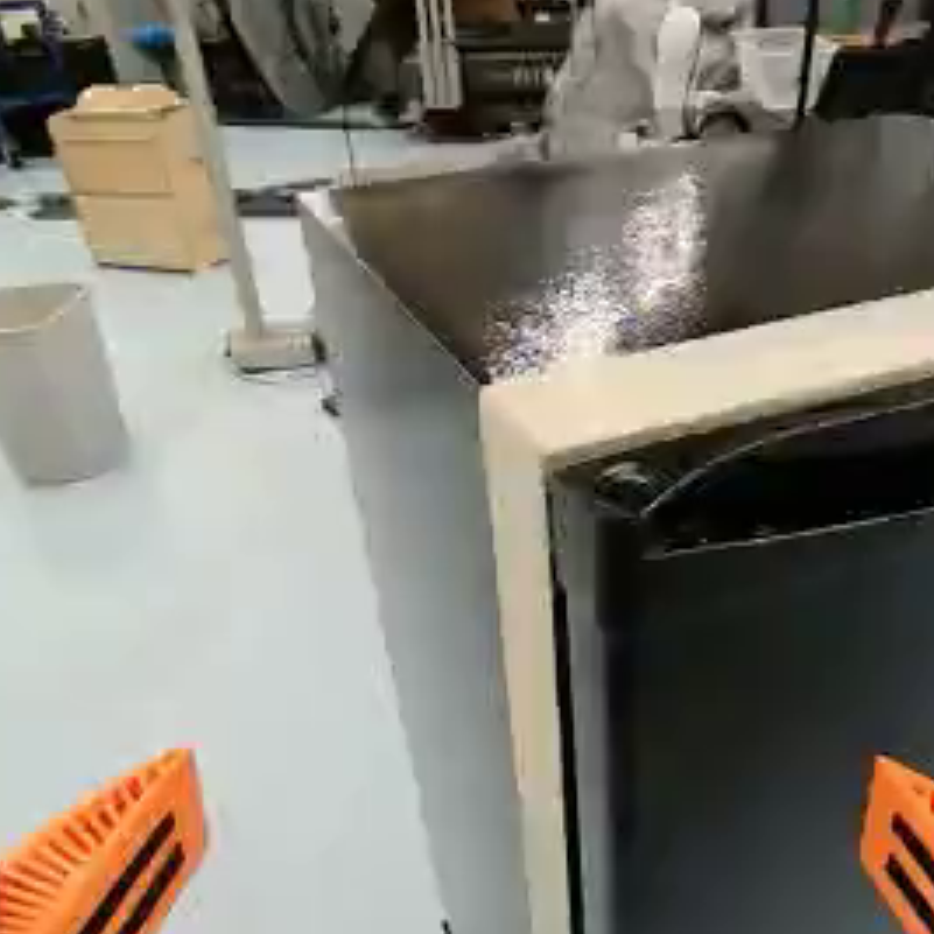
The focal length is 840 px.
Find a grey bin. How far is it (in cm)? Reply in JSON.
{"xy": [26, 344], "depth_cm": 169.6}
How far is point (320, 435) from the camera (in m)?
2.06
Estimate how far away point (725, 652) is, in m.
0.24
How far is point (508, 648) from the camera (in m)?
0.31
